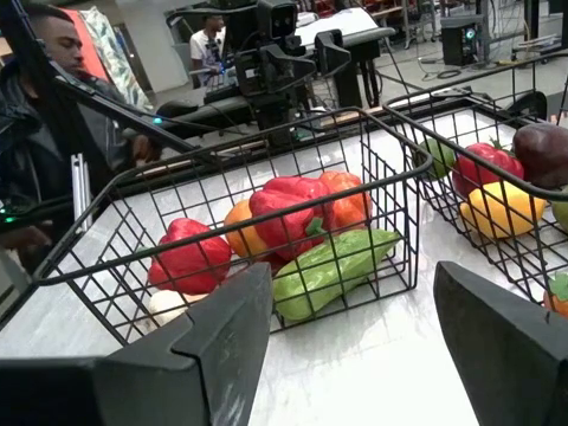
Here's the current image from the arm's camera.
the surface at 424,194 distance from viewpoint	48.1 cm
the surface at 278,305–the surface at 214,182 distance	45.4 cm
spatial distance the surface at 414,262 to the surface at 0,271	67.1 cm
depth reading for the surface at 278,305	34.0 cm
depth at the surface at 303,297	33.3 cm
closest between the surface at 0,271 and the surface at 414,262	the surface at 414,262
